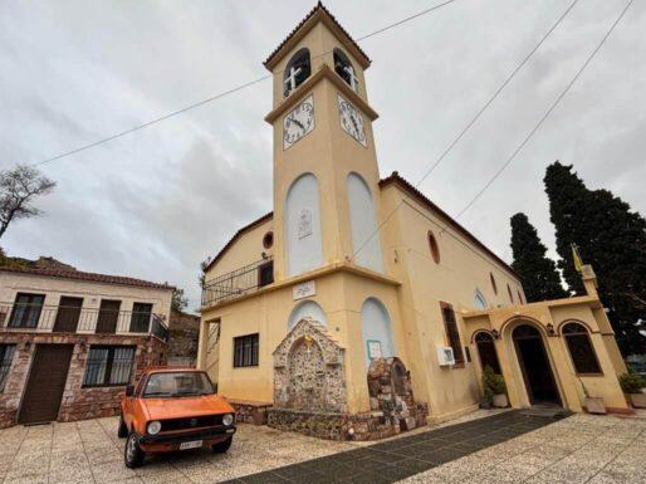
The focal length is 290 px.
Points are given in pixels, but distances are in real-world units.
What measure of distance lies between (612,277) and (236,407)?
2382cm

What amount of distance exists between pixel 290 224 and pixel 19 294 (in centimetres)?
1380

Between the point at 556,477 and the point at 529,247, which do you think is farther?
the point at 529,247

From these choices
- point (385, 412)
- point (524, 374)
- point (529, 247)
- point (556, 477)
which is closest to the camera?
point (556, 477)

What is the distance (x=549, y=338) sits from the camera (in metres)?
10.6

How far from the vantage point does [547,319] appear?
1065cm

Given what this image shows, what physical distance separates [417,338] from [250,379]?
581 cm

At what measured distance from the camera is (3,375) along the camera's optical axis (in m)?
9.91

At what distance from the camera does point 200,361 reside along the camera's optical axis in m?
13.4

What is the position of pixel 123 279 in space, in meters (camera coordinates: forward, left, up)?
(15.88, 11.41, -2.16)

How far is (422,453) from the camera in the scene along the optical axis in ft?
18.1

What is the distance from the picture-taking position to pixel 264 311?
32.9 ft

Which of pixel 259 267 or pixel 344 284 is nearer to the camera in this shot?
pixel 344 284

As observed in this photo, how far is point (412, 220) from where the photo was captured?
11.6 meters

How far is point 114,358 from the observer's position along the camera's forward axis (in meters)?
12.1

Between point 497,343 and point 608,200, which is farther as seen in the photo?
point 608,200

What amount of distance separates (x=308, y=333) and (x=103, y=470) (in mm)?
5048

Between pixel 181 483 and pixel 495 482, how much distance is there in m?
4.50

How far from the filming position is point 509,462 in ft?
16.2

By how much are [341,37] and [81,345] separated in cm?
1691

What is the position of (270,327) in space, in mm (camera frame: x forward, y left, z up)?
(9603, 1794, -2888)

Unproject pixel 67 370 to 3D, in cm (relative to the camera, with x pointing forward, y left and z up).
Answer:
(1089, 1025, -513)

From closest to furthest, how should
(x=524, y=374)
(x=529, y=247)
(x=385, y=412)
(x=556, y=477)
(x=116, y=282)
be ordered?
(x=556, y=477), (x=385, y=412), (x=524, y=374), (x=116, y=282), (x=529, y=247)
